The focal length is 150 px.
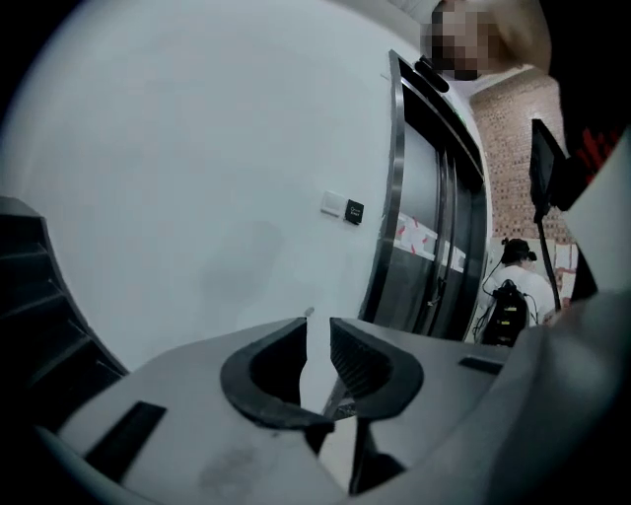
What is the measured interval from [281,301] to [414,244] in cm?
104.5

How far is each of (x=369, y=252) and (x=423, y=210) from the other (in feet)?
2.725

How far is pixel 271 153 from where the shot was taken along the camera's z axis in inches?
18.69

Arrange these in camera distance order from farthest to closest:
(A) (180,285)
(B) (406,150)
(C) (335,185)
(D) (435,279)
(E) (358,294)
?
(D) (435,279), (B) (406,150), (E) (358,294), (C) (335,185), (A) (180,285)

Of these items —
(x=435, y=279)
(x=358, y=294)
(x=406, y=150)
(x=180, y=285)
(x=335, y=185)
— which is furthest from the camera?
(x=435, y=279)

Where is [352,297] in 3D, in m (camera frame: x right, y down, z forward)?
(0.161, 0.209, 0.642)

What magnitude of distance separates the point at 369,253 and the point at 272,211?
1.469 feet

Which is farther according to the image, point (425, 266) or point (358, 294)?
point (425, 266)

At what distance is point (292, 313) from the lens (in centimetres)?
55.1

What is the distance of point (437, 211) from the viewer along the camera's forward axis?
114.5 centimetres

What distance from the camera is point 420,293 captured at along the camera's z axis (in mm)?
1124

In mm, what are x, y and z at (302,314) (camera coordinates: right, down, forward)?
(-57, 253, 566)

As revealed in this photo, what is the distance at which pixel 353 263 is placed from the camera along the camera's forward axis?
628 millimetres

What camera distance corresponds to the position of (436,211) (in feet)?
3.730

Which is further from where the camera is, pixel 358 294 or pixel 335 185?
pixel 358 294

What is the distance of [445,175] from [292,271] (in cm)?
170.0

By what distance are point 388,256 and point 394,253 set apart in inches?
14.15

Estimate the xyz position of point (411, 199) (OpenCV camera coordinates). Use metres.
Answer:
(0.721, -0.389, 0.985)

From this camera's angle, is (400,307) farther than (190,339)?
Yes

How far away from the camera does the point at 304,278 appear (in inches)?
21.97

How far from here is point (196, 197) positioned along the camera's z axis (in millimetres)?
403

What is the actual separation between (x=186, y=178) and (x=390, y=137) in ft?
3.228

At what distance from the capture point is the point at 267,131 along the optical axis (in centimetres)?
45.8
